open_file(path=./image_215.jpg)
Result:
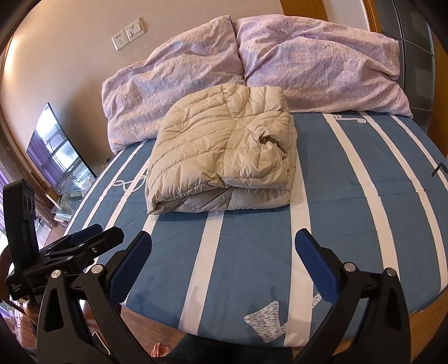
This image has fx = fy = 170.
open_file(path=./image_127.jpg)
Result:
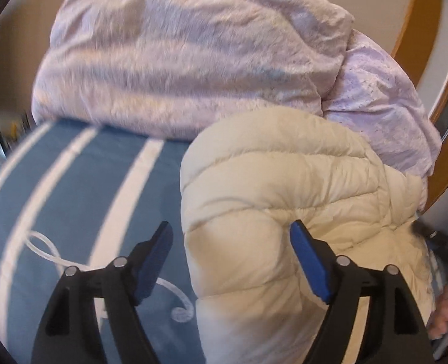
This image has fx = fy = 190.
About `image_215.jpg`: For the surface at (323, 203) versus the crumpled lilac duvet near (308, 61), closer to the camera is the surface at (323, 203).
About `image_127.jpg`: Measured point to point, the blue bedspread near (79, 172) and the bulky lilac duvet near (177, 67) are 21.2 cm apart.
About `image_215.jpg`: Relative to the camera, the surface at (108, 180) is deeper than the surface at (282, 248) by 30.9 cm.
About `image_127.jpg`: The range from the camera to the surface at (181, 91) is 27.0 cm.
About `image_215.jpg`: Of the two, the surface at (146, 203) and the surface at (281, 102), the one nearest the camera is the surface at (281, 102).
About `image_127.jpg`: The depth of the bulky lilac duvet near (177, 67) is 24.4 cm.
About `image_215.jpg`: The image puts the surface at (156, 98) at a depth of 52.7 cm.
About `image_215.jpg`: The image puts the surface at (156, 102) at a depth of 53.0 cm.
